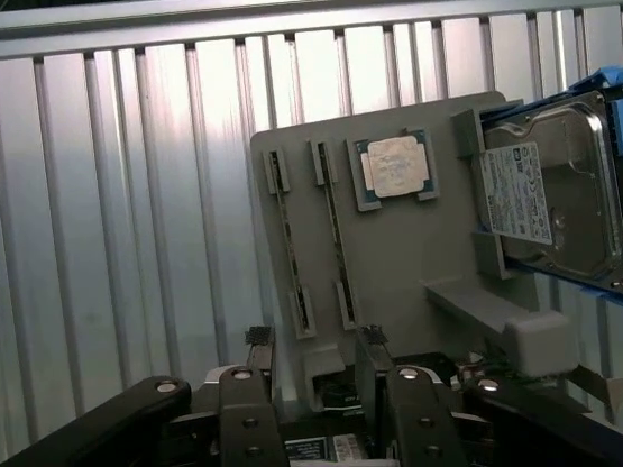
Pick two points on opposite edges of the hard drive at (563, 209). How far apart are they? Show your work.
True size ≈ 10.4 cm
Edges: (563, 95), (563, 277)
Apparent size = 277 − 95 = 182 px
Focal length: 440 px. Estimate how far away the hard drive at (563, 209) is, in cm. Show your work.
Distance = focal length × true size ÷ apparent size = 440 × 10.4 ÷ 182 = 25.1 cm
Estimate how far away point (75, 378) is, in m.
0.352
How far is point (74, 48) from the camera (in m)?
0.348
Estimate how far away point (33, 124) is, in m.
0.348
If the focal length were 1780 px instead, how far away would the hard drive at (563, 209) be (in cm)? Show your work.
Distance = focal length × true size ÷ apparent size = 1780 × 10.4 ÷ 182 = 101.7 cm
